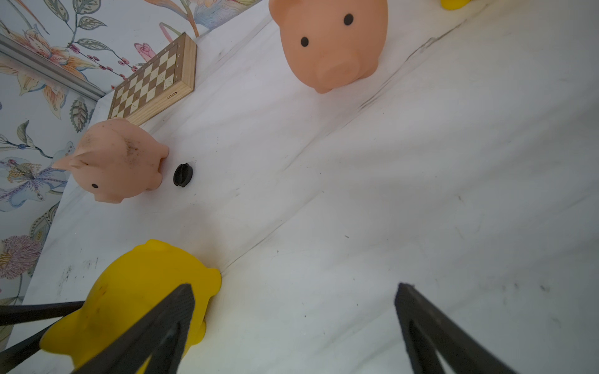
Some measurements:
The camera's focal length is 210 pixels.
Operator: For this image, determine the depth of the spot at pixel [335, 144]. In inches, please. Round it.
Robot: About 9 inches from the camera.
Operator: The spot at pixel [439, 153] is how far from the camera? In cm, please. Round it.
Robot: Maybe 18 centimeters.
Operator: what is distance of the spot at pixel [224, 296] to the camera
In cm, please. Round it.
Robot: The depth is 23 centimeters.
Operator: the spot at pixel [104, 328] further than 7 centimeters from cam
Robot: Yes
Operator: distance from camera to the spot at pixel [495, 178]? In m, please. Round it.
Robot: Close to 0.16 meters.
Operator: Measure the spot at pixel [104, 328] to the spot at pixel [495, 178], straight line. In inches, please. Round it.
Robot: Approximately 12 inches.
